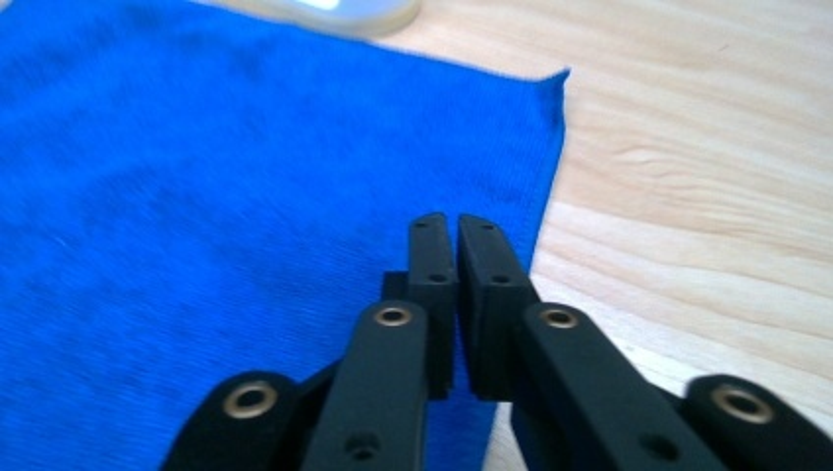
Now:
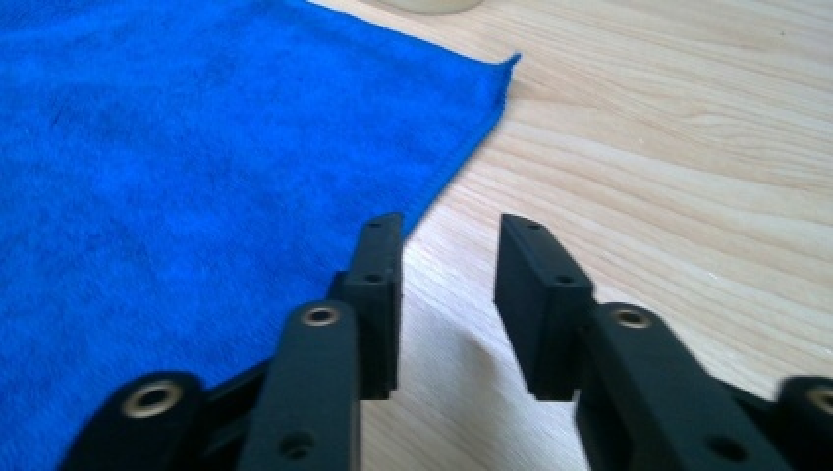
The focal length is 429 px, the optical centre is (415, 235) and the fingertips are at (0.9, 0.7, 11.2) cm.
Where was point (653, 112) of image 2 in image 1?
[583, 150]
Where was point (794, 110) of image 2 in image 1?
[729, 140]
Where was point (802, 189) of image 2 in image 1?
[730, 235]
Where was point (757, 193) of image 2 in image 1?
[683, 242]
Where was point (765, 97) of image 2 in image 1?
[701, 125]
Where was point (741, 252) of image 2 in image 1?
[660, 316]
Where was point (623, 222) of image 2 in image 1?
[541, 287]
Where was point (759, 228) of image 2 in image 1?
[682, 286]
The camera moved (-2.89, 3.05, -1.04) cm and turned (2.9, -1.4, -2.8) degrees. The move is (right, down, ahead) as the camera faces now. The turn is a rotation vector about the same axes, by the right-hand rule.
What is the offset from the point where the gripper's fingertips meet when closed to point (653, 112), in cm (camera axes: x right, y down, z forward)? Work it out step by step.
In image 1: (583, 150)
Lens distortion: small
Corrected for the turn = (583, 150) rotated by (-2.9, 1.4, 2.8) degrees = (597, 180)
Parallax in y = 180 - 112 = 68 px
Pixels from centre = 180 - 235 = -55 px
Depth = (focal length * move down - pixels from centre * move ahead) / parallax = (429 * 3.05 - (-55) * (-1.04)) / 68 = (1308.45 - 57.2) / 68 = 1251.25 / 68 = 18.4 cm
Right of the camera = (x - centre x) * depth / focal length = (653 - 415) * 18.4 / 429 = 10.2 cm
Down from the camera = (y - centre y) * depth / focal length = (112 - 235) * 18.4 / 429 = -5.3 cm
From the fingertips = (right, down, depth) - fingertips = (10.2, -5.3, 18.4) - (0.9, 0.7, 11.2) = (9.3, -6.0, 7.2) cm
Between the fingers? no
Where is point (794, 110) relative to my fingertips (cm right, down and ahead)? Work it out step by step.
In image 1: (729, 140)
Lens distortion: small
Corrected for the turn = (729, 140) rotated by (-2.9, 1.4, 2.8) degrees = (746, 177)
Parallax in y = 177 - 110 = 67 px
Pixels from centre = 177 - 235 = -58 px
Depth = (focal length * move down - pixels from centre * move ahead) / parallax = (429 * 3.05 - (-58) * (-1.04)) / 67 = (1308.45 - 60.32) / 67 = 1248.13 / 67 = 18.6 cm
Right of the camera: about 16.6 cm
Down from the camera: about -5.5 cm
From the fingertips = (right, down, depth) - fingertips = (16.6, -5.5, 18.6) - (0.9, 0.7, 11.2) = (15.7, -6.2, 7.4) cm
Between the fingers? no
